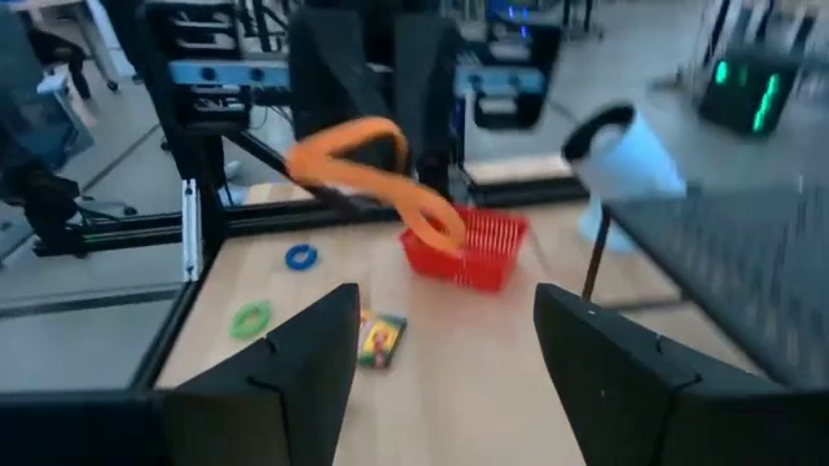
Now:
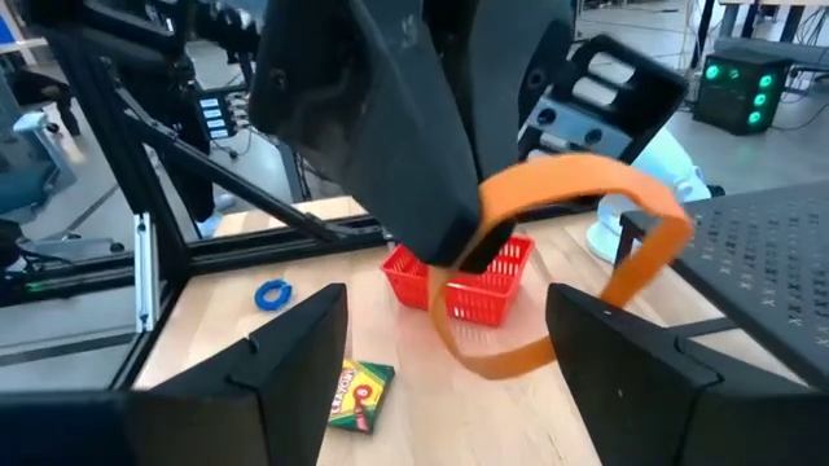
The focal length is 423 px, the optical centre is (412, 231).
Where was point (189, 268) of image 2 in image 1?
[226, 230]
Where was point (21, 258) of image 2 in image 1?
[78, 212]
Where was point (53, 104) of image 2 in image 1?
[65, 65]
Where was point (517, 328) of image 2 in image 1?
[514, 297]
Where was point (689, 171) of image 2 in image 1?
[669, 172]
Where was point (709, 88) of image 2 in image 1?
[716, 87]
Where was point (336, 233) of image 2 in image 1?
[357, 207]
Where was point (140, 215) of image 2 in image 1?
[187, 180]
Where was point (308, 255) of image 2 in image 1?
[331, 224]
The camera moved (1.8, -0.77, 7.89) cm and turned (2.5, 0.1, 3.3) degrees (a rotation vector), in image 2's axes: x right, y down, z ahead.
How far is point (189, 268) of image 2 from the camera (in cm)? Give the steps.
Same point in image 1: (226, 230)
Lens distortion: small
With the camera's turn undone = (226, 230) rotated by (-2.5, -0.1, -3.3) degrees = (226, 259)
Shift in x = 226 - 189 = 37 px
Pixels from centre = 226 - 412 = -186 px
Depth = (focal length * move right - pixels from centre * move ahead) / shift = (423 * 1.8 - (-186) * 7.89) / 37 = (761.4 - (-1467.54)) / 37 = 2228.94 / 37 = 60.2 cm
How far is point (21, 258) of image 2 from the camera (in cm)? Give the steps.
Same point in image 1: (78, 212)
Lens distortion: small
With the camera's turn undone = (78, 212) rotated by (-2.5, -0.1, -3.3) degrees = (77, 250)
Shift in x = 77 - 21 = 56 px
Pixels from centre = 77 - 412 = -335 px
Depth = (focal length * move right - pixels from centre * move ahead) / shift = (423 * 1.8 - (-335) * 7.89) / 56 = (761.4 - (-2643.15)) / 56 = 3404.55 / 56 = 60.8 cm
